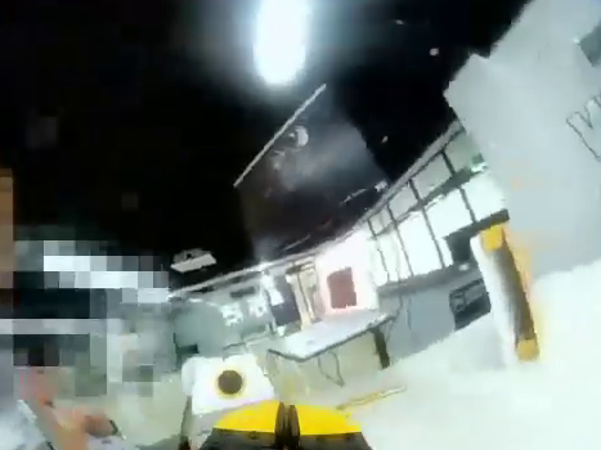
- Where along the depth axis is point (255,197), counting from the camera? Tell me briefly.
- Point (255,197) has a depth from the camera of 1.040 metres.
- Can you estimate how far point (340,329) is from point (341,154)? Tell me briefly.
- From point (341,154) to point (340,329) it is 0.475 metres.
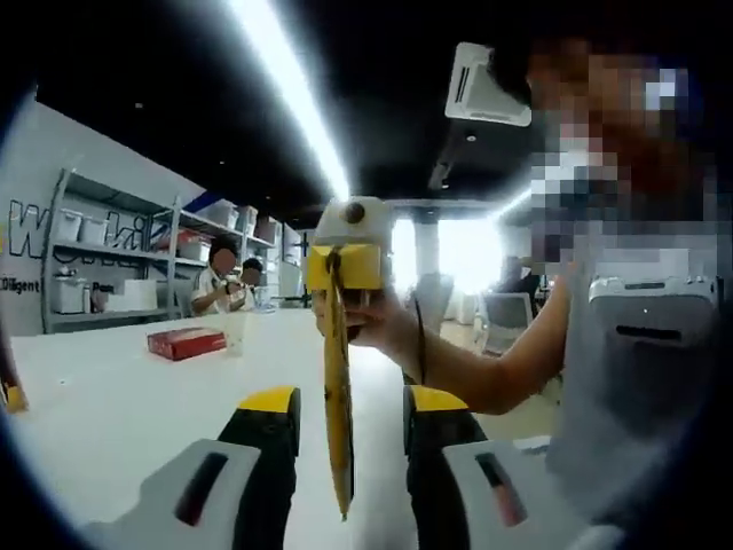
- Where along the depth axis is point (467,220), counting from the camera? Tell me briefly.
- Point (467,220) has a depth from the camera of 4.605 metres.
- Can you estimate how far point (482,235) is from point (373,205)? Tell me briefly.
- From point (373,205) to point (482,235) it is 4.962 metres.
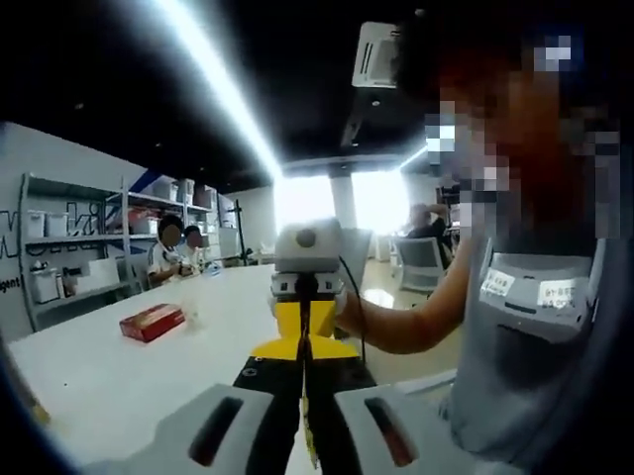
- Where along the depth axis is point (394,165), counting from the camera? Tell me briefly.
- Point (394,165) has a depth from the camera of 4.575 metres.
- Can you estimate how far point (343,215) is from point (223,272)? Tell me briefly.
- From point (223,272) to point (343,215) it is 3.463 metres.
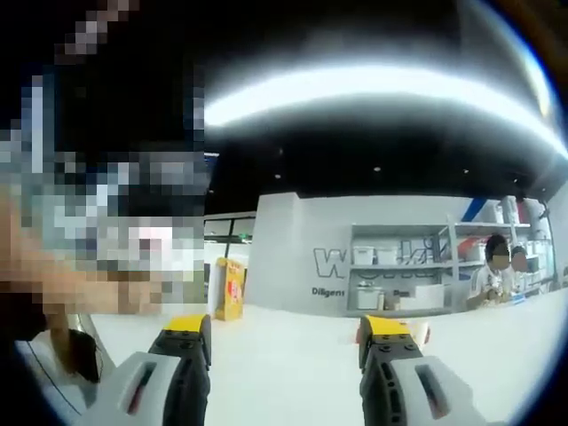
- Where along the depth axis is point (329,114), counting from the camera? Tell me briefly.
- Point (329,114) has a depth from the camera of 2.083 metres.
- Can you estimate how far point (330,295) is from point (329,114)? Tell me briefly.
- From point (329,114) to point (330,295) it is 2.526 metres.
